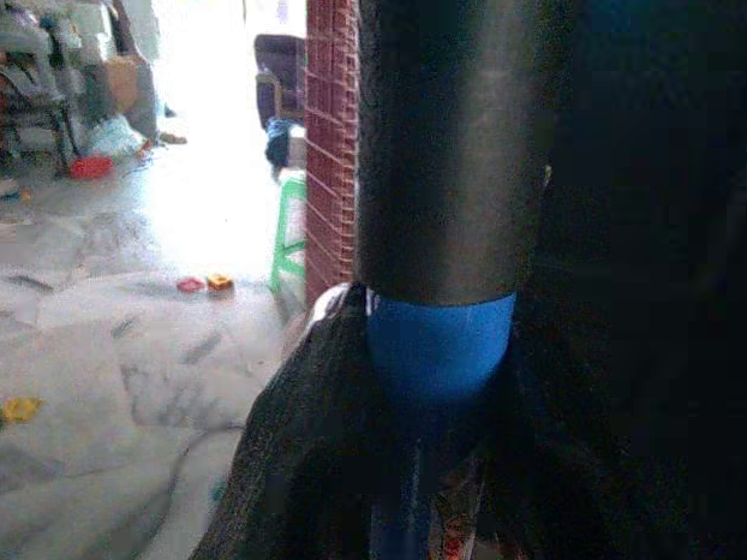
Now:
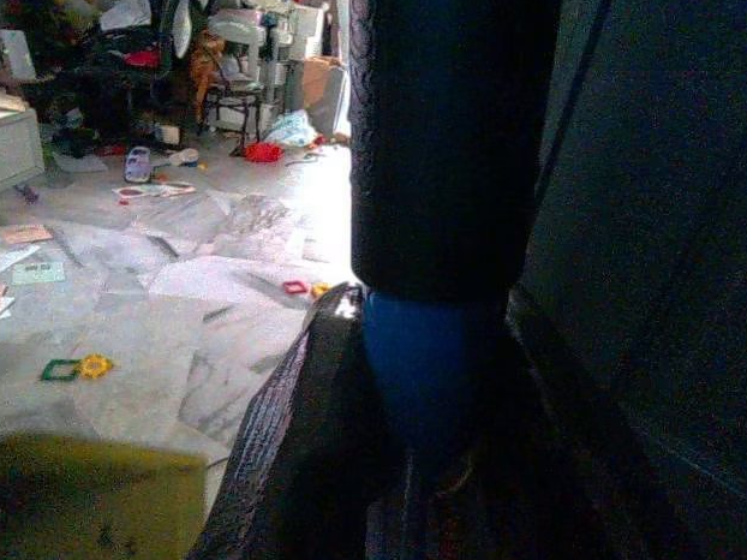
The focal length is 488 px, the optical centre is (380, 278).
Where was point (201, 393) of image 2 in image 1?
[146, 396]
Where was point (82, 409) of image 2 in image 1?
[30, 448]
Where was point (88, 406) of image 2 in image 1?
[35, 444]
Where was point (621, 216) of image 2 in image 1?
hidden
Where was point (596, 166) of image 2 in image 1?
hidden
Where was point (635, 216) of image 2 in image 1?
hidden
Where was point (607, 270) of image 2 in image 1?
hidden
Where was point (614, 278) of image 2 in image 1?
hidden
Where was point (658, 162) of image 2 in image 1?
hidden
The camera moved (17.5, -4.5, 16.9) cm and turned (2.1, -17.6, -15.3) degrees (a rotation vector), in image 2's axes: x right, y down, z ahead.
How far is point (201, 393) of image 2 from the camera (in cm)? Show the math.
Same point in image 1: (146, 396)
Lens distortion: small
Corrected for the turn = (146, 396) rotated by (-2.1, 17.6, 15.3) degrees = (287, 361)
Parallax in x = 287 - 201 = 86 px
Pixels from centre = 287 - 380 = -93 px
Depth = (focal length * move right - pixels from centre * move ahead) / parallax = (488 * 17.5 - (-93) * 16.9) / 86 = (8540 - (-1571.7)) / 86 = 10111.7 / 86 = 117.6 cm
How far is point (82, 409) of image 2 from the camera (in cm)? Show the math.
Same point in image 1: (30, 448)
Lens distortion: small
Corrected for the turn = (30, 448) rotated by (-2.1, 17.6, 15.3) degrees = (190, 374)
Parallax in x = 190 - 82 = 108 px
Pixels from centre = 190 - 380 = -190 px
Depth = (focal length * move right - pixels from centre * move ahead) / parallax = (488 * 17.5 - (-190) * 16.9) / 108 = (8540 - (-3211)) / 108 = 11751 / 108 = 108.8 cm
